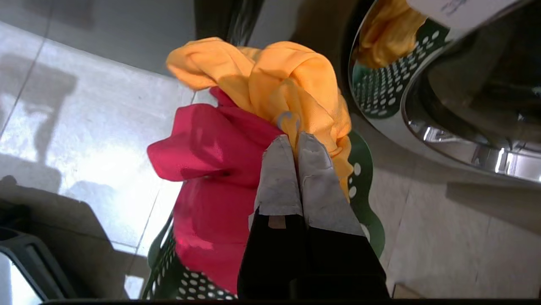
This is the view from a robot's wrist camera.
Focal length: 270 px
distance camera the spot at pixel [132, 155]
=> 25.2 inches
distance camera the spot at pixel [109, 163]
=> 24.6 inches
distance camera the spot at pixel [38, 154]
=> 23.2 inches
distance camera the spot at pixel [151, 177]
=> 25.5 inches
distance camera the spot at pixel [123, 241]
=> 24.6 inches
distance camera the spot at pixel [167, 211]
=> 25.7 inches
